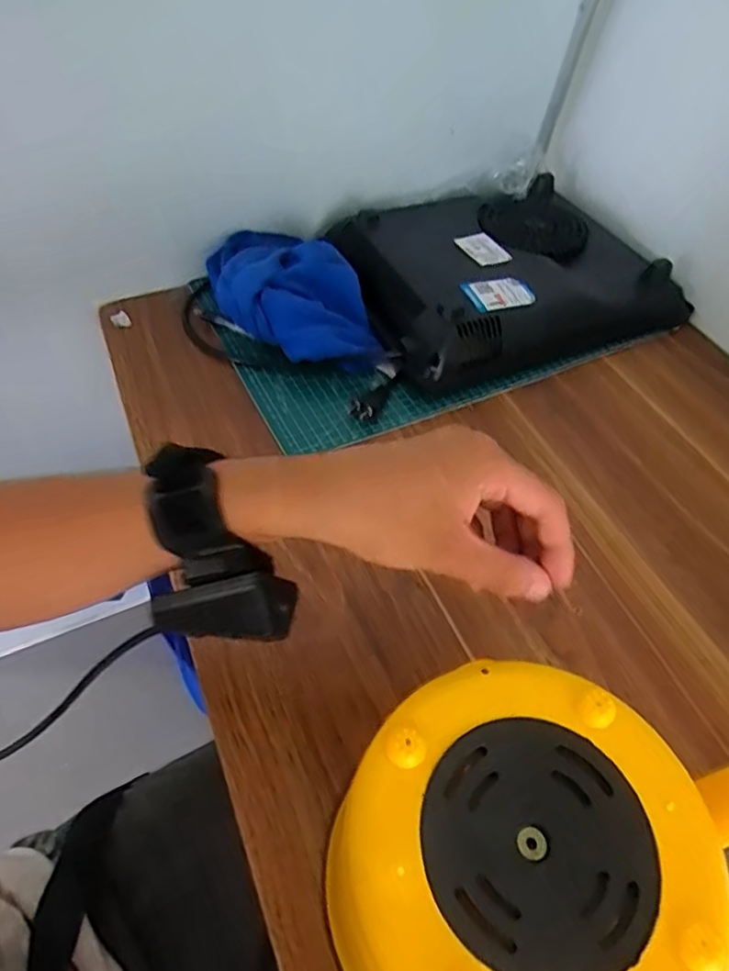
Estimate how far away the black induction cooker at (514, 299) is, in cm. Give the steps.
Edges: (323, 236), (690, 315)
Real size: about 41.2 cm
Apparent size = sqrt((690 - 323)^2 + (315 - 236)^2) = 375 px
Focal length: about 610 px
Depth = focal length * real size / apparent size = 610 * 41.2 / 375 = 67.0 cm
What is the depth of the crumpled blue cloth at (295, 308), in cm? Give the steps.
Edges: (206, 260), (382, 357)
Real size: about 20.5 cm
Apparent size = sqrt((382 - 206)^2 + (357 - 260)^2) = 201 px
Depth = focal length * real size / apparent size = 610 * 20.5 / 201 = 62.2 cm
